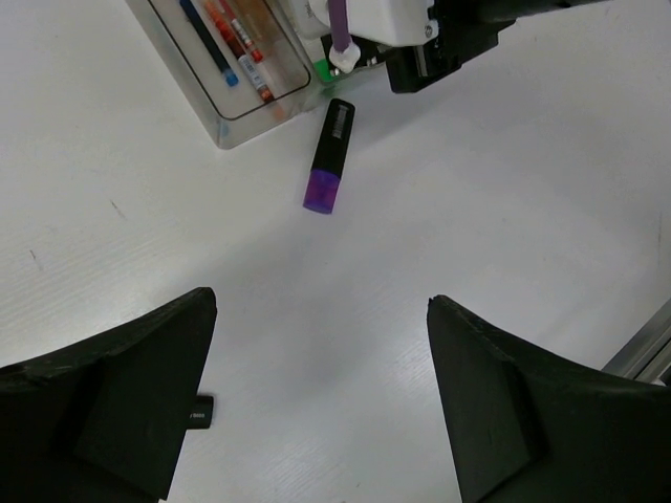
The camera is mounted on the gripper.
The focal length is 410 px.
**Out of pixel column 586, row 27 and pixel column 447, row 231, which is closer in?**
Pixel column 447, row 231.

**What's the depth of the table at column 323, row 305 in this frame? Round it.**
~14 in.

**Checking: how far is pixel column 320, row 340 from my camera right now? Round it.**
~14 in.

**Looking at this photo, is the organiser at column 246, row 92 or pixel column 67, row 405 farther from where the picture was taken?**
The organiser at column 246, row 92.

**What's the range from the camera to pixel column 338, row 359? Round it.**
~14 in.

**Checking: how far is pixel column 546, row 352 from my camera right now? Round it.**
~4 in.

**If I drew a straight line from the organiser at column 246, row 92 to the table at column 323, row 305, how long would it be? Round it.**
~8 in.

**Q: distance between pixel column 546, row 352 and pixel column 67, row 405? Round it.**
~4 in.

